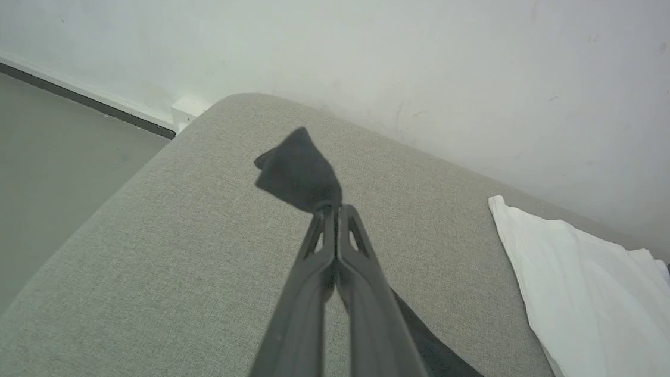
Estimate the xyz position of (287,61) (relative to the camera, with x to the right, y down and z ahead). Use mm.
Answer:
(-98, -266, 601)

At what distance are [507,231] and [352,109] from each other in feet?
1.25

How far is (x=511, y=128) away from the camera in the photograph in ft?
1.78

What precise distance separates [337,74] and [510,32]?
31.2 centimetres

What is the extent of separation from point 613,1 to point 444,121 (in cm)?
30.4

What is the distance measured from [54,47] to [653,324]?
55.99 inches

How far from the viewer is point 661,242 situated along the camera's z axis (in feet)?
1.99

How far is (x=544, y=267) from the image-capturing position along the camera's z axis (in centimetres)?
38.9

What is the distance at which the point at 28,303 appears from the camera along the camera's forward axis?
24.3cm

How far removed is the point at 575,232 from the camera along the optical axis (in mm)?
468

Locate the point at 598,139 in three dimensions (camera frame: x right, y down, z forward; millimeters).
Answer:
(485, -89, 503)

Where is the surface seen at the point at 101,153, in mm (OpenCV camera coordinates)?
(-642, -97, 811)

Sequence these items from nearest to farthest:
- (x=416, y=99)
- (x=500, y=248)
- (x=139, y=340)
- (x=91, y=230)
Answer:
(x=139, y=340) → (x=91, y=230) → (x=500, y=248) → (x=416, y=99)

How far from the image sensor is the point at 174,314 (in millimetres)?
266

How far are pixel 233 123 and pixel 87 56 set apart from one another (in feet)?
2.16

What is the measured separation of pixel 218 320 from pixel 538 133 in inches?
23.55

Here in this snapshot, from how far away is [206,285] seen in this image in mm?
287

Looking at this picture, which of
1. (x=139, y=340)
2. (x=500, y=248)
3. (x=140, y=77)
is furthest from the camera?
(x=140, y=77)

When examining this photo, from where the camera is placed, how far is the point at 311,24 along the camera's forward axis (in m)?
0.53

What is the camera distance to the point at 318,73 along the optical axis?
59.7 centimetres

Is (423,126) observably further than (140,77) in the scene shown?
No

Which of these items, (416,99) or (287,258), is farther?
(416,99)

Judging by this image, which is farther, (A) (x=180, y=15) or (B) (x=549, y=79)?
(A) (x=180, y=15)
